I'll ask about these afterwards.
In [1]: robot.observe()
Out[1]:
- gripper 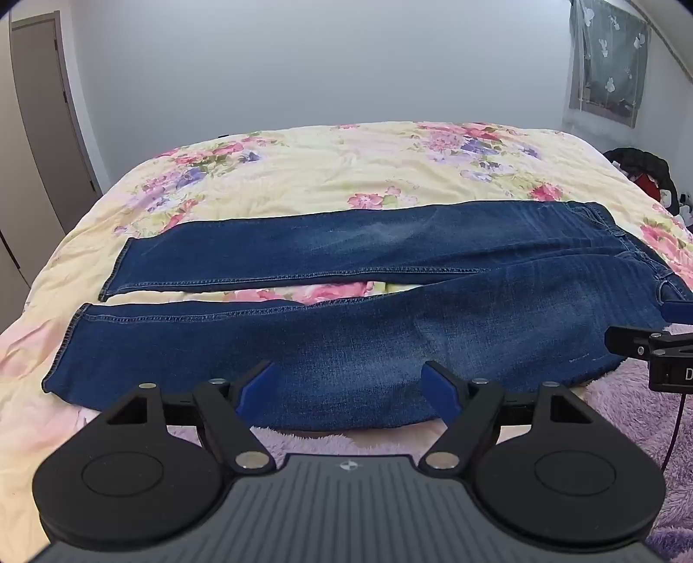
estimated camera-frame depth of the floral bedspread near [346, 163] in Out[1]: 29.0 in
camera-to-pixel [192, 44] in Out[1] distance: 61.8 in
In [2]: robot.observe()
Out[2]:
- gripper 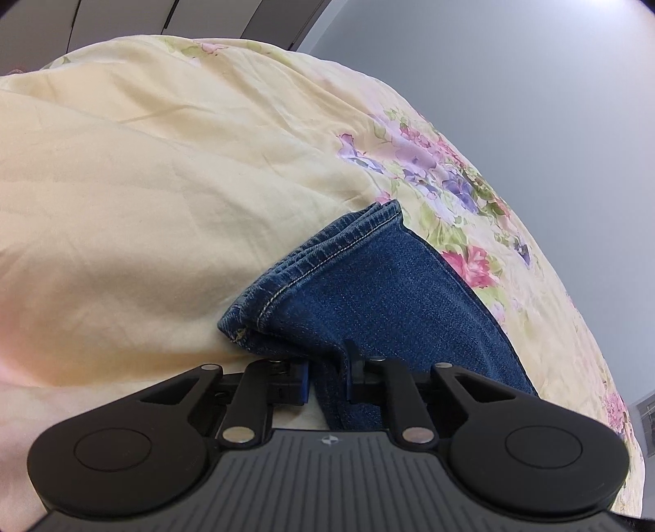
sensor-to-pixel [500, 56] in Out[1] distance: 60.6 in
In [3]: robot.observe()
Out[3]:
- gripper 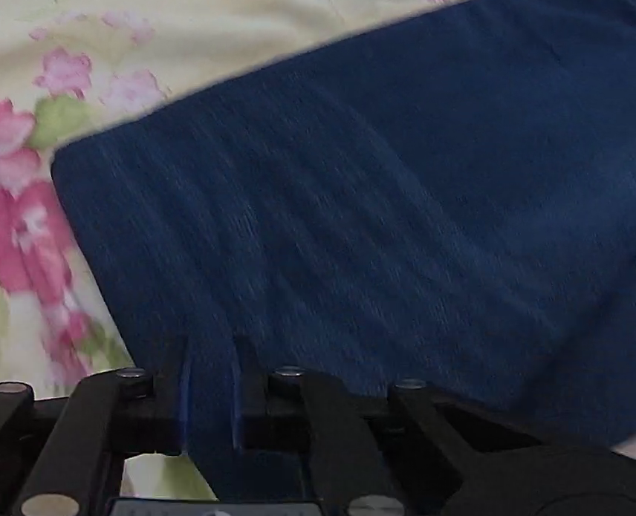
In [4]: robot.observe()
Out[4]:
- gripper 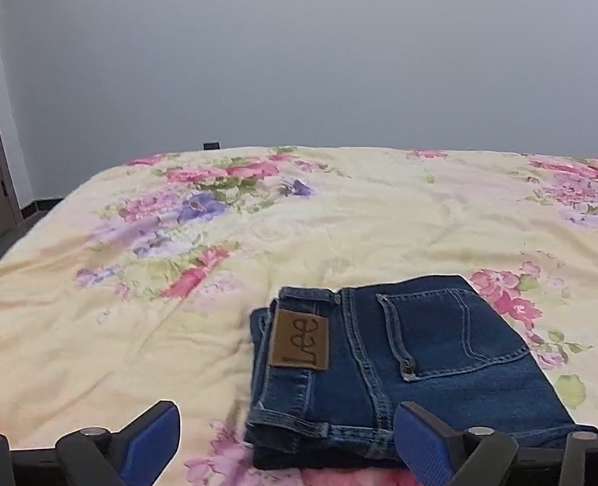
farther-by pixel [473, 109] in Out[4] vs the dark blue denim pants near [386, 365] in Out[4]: 63.3 in
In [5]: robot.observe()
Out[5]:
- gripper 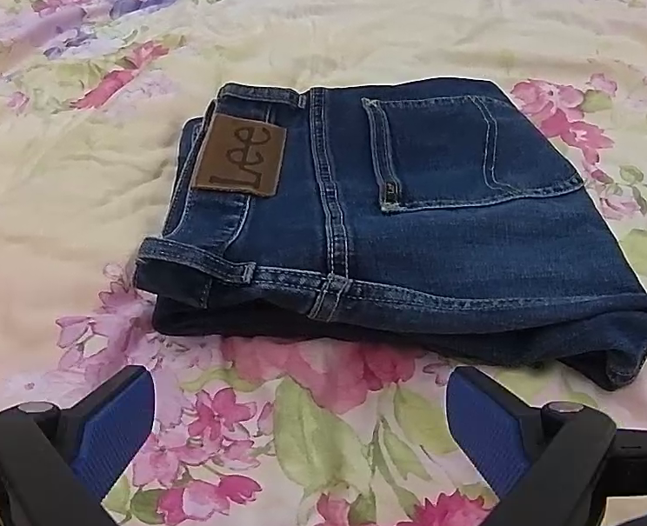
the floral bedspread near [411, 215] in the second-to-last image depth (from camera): 29.3 in
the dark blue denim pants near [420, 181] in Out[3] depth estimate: 9.9 in
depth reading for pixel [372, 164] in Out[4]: 39.1 in
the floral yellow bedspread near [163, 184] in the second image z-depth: 4.7 in
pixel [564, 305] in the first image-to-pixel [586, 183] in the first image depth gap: 10.1 in
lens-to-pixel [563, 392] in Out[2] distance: 11.8 in
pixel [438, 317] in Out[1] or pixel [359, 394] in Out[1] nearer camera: pixel [359, 394] in Out[1]
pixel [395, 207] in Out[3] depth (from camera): 9.4 in
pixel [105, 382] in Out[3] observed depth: 3.8 in
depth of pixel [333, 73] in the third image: 10.7 in
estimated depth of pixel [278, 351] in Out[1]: 13.6 in
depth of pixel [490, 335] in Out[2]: 8.1 in
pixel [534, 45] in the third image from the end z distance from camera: 12.8 in
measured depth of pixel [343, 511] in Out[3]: 2.5 in
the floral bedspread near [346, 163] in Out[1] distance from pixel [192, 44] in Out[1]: 77.1 in
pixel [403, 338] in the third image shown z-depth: 8.1 in
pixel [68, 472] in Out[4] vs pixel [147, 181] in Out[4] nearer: pixel [68, 472] in Out[4]
